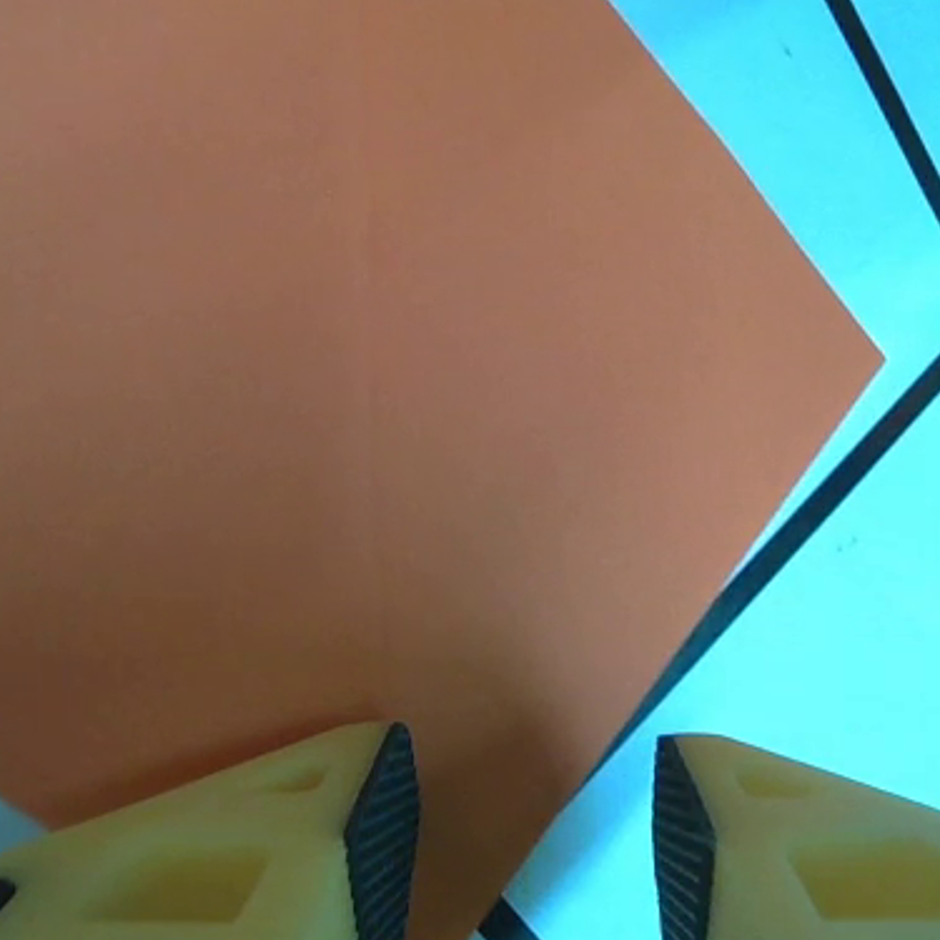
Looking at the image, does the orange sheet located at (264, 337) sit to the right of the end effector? No
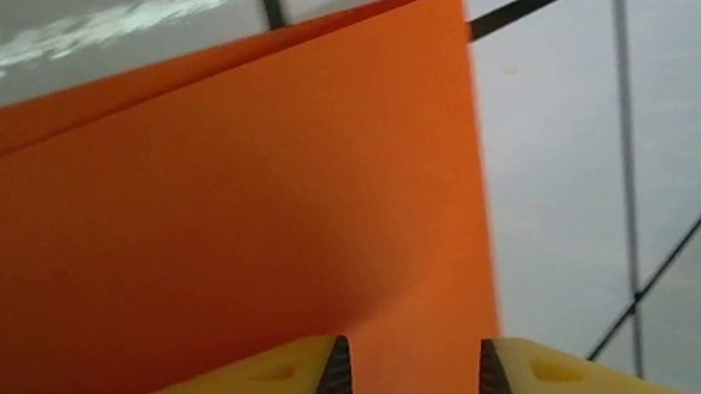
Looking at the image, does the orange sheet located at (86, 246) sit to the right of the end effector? No
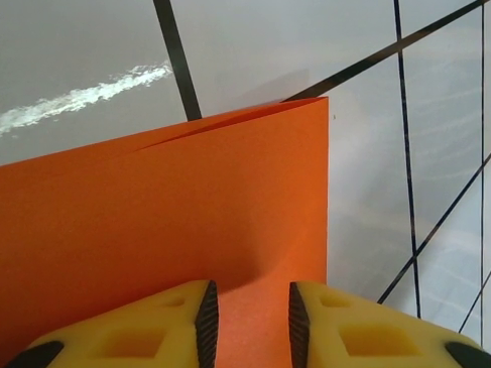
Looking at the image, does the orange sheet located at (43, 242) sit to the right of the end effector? No
